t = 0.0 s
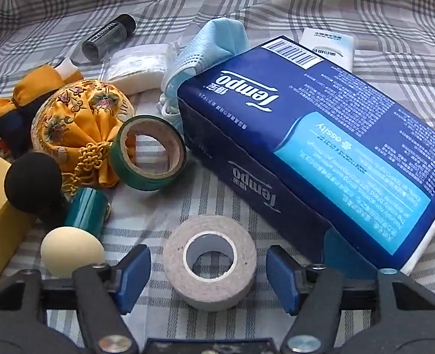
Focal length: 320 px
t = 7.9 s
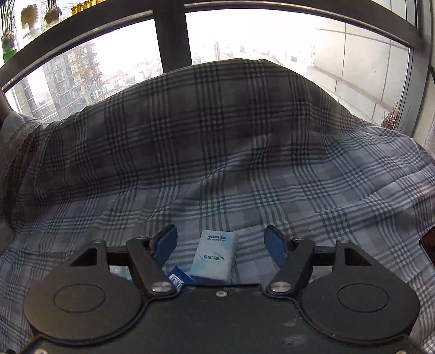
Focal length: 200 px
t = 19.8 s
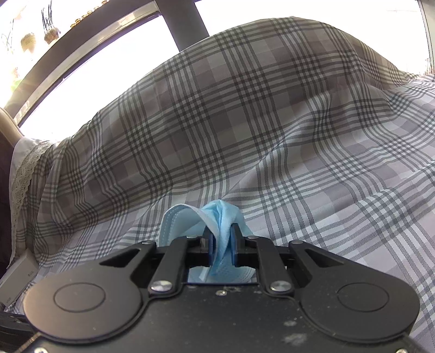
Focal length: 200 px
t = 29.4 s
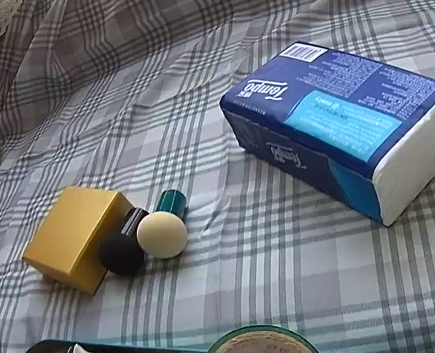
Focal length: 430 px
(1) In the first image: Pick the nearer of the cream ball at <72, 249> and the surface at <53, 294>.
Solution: the surface at <53, 294>
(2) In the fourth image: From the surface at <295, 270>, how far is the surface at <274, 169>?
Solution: about 10.1 cm
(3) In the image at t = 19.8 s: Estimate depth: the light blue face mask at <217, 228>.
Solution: about 11.8 cm
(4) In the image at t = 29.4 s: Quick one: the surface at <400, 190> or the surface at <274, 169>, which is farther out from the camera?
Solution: the surface at <274, 169>
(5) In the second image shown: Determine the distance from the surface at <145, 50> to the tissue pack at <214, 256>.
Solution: about 55.1 cm
